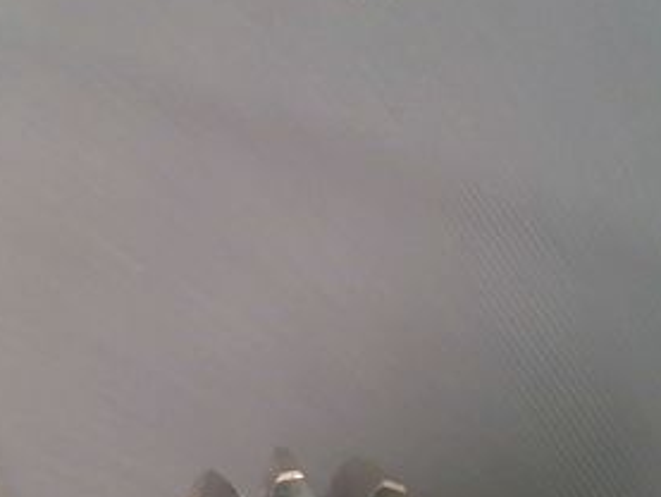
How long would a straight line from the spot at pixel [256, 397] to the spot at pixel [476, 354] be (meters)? About 0.037 meters apart.
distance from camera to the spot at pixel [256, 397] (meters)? Maybe 0.152 meters.
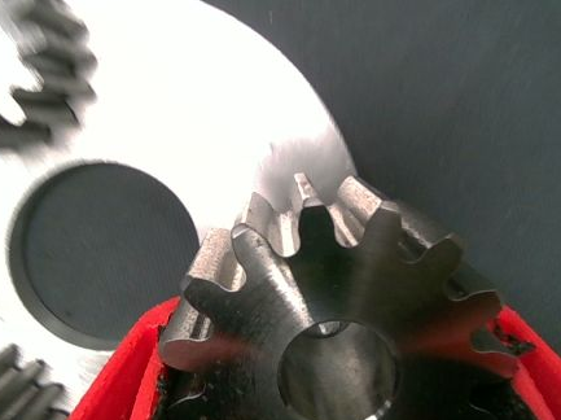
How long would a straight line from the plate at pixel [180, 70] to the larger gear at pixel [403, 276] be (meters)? About 0.080 meters apart.
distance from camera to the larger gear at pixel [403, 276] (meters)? Maybe 0.068 meters.
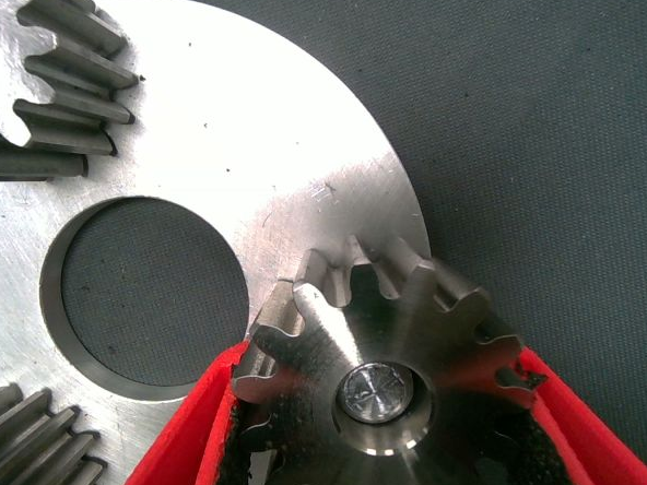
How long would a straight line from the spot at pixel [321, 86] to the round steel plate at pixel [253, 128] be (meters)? About 0.018 meters apart.
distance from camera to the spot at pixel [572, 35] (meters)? Maybe 0.096 meters.
